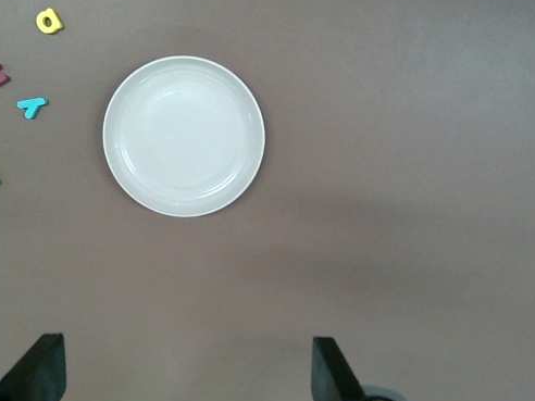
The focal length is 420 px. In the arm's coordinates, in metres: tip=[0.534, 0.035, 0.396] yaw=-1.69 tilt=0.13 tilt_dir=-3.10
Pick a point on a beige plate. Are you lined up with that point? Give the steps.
Beige plate: at (184, 136)
Going straight down, the gripper lands at: (202, 166)
Error right in the image ≈ -0.023 m
Error up in the image ≈ 0.040 m
Image right, in the arm's axes = (cos(yaw), sin(yaw)) = (cos(-1.69), sin(-1.69)) = (-0.119, -0.993)
Image up, in the arm's axes = (-sin(yaw), cos(yaw)) = (0.993, -0.119)
Move = error right * image right + error up * image up = -0.023 * (-0.119, -0.993) + 0.040 * (0.993, -0.119) = (0.042, 0.018) m
New position = tip + move = (0.534, 0.035) + (0.042, 0.018) = (0.576, 0.053) m
Distance to move = sqrt(0.042^2 + 0.018^2) = 0.046 m
Lined up (within 0.02 m)? 0.046 >= 0.02, so no
